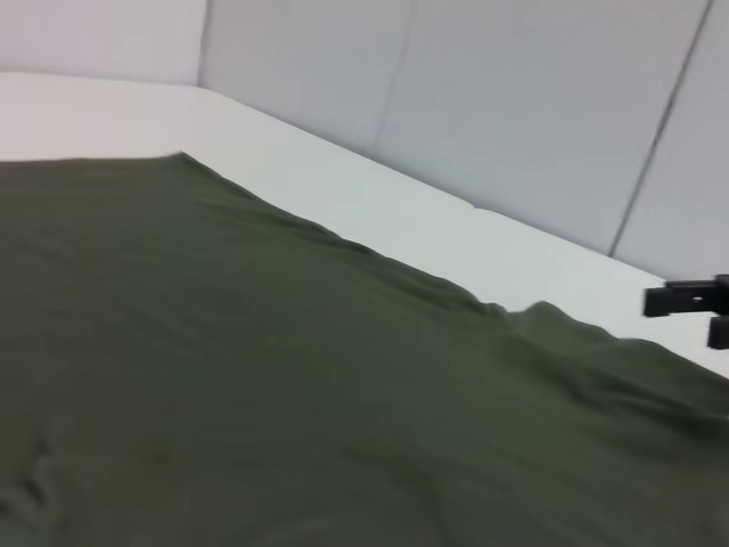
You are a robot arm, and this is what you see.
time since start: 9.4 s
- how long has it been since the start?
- it's been 9.4 seconds since the start.
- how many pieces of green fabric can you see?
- there's just one.
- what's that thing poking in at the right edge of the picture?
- black gripper fingertips, by the look of it
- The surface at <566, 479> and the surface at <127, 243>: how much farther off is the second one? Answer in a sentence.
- Seen from the camera, the surface at <127, 243> lies further off than the surface at <566, 479> by about 0.149 metres.
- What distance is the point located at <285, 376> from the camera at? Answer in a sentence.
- The range from the camera to the point located at <285, 376> is 0.422 metres.
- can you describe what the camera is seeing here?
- a big piece of dark green fabric fills most of the view, with some wrinkles and folds along its edge. it's lying on a plain white surface, with pale panels behind it. a bit of something black pokes in from the right side.
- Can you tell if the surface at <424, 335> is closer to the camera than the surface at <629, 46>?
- yes
